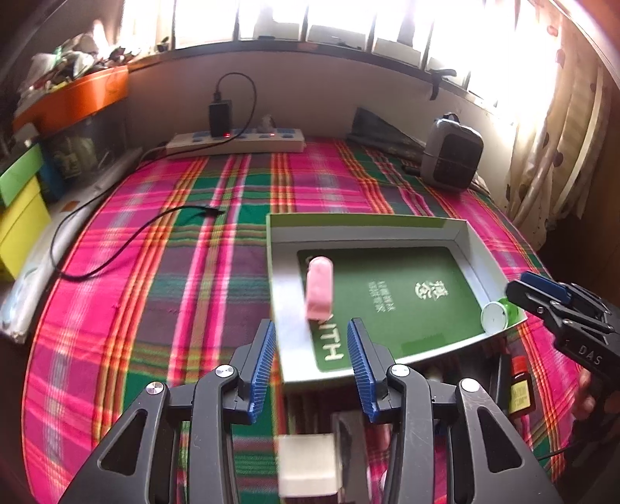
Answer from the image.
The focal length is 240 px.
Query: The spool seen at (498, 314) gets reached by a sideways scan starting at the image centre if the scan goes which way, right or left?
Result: Right
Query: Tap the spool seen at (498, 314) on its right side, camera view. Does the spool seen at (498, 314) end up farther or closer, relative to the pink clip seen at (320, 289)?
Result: Closer
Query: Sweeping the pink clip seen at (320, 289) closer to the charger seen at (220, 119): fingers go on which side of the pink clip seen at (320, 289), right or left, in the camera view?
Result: Right
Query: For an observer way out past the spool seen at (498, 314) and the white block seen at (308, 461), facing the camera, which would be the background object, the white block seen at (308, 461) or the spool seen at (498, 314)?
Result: The white block
